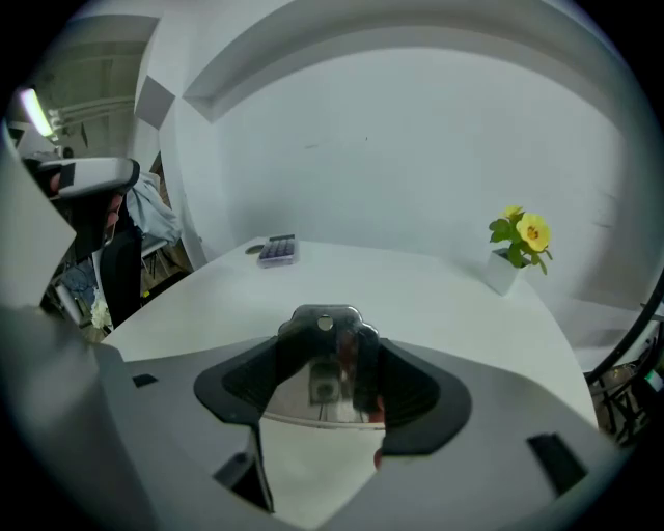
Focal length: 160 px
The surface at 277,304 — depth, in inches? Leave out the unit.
9.8

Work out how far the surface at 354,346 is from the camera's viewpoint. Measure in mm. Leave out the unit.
91

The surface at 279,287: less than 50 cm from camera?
Yes.

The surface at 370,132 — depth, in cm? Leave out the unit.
35.3

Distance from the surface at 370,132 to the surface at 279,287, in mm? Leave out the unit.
461

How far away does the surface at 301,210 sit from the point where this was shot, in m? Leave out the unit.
0.556

